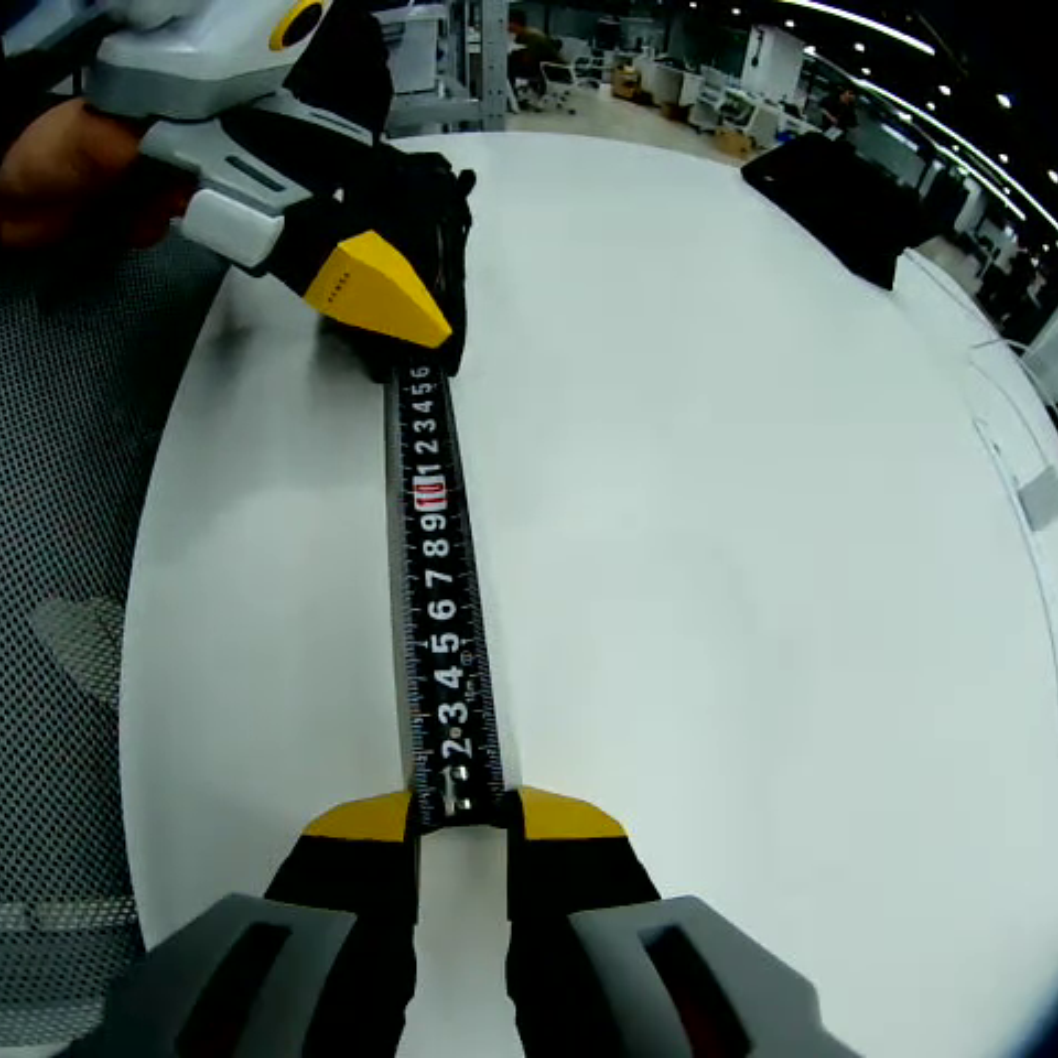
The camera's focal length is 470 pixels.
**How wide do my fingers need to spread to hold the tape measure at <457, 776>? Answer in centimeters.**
2.3

